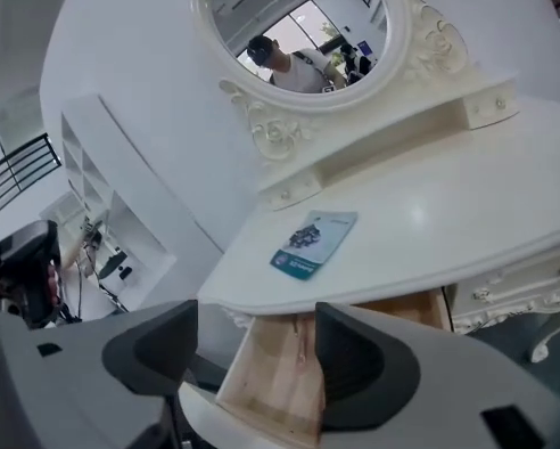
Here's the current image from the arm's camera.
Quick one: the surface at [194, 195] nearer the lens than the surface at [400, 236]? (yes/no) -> no
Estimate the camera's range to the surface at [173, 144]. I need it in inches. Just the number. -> 26.1
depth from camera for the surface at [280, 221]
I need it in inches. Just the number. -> 17.9
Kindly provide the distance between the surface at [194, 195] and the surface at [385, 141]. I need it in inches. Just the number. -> 33.9
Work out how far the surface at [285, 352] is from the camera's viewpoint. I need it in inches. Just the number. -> 11.9
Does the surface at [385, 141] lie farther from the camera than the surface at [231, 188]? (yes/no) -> no
